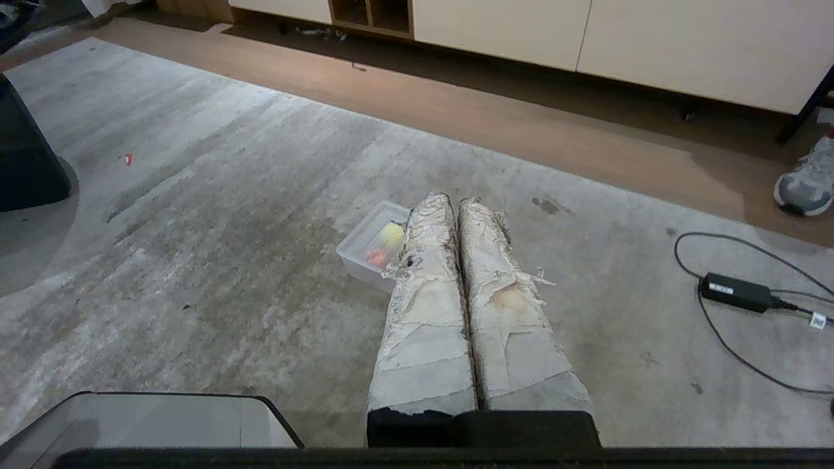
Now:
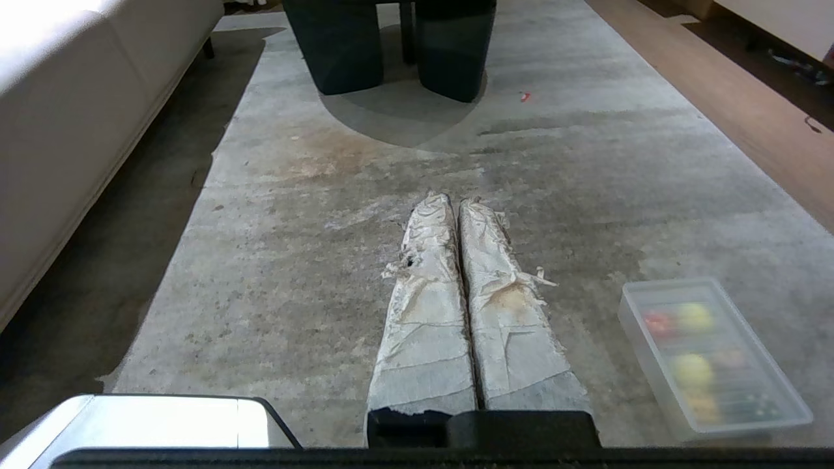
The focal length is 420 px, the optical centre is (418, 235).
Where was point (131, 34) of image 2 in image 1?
out of view
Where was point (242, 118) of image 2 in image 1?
out of view
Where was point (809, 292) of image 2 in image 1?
[652, 269]
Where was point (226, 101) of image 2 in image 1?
out of view
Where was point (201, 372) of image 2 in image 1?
out of view
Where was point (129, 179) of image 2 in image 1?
out of view
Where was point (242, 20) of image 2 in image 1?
out of view
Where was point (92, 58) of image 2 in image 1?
out of view
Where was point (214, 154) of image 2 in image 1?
out of view
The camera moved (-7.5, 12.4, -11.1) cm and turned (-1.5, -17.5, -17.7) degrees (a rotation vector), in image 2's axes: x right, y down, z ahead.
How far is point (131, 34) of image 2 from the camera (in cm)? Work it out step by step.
Match in image 1: out of view, so can't triangulate
Depth by eye ≈ 107.4 cm
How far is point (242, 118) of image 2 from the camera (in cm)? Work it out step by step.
Match in image 1: out of view, so can't triangulate
Depth by eye ≈ 138.4 cm
